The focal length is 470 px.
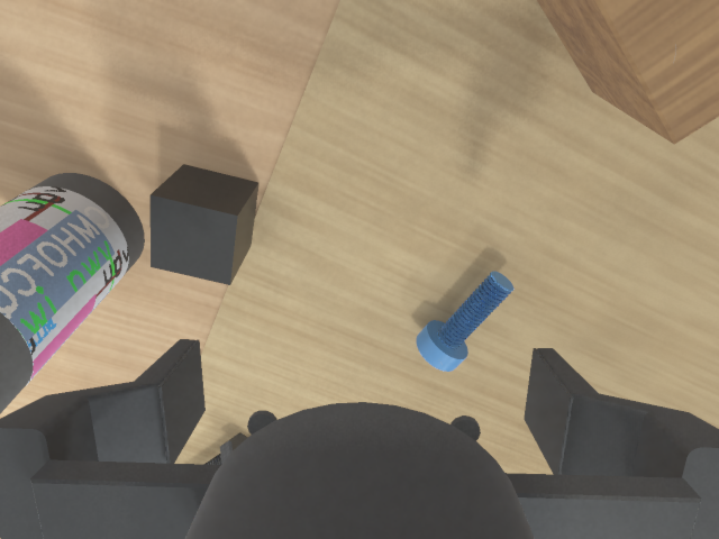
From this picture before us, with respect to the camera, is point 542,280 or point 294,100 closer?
point 294,100

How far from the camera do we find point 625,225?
0.192 meters

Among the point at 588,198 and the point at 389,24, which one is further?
the point at 588,198

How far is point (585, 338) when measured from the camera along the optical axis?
0.736ft

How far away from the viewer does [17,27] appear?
0.168 meters

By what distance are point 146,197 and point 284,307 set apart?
7.8cm

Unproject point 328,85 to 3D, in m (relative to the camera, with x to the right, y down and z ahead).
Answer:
(-0.011, -0.066, 0.171)

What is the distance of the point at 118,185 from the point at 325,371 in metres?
0.131

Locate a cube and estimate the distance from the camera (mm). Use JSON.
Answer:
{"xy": [202, 224], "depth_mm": 170}

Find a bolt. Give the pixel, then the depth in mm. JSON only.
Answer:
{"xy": [451, 336], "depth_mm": 208}

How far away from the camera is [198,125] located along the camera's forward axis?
18.3cm

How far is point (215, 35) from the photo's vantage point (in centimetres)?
16.5

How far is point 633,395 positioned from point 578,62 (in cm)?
17.2

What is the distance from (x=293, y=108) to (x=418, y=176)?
5.4 centimetres

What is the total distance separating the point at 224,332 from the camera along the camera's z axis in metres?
0.238

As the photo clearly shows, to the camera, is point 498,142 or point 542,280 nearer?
point 498,142

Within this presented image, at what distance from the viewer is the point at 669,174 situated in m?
0.180

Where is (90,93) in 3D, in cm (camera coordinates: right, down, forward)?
(-10.2, -6.6, 17.9)

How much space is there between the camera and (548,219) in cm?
19.3
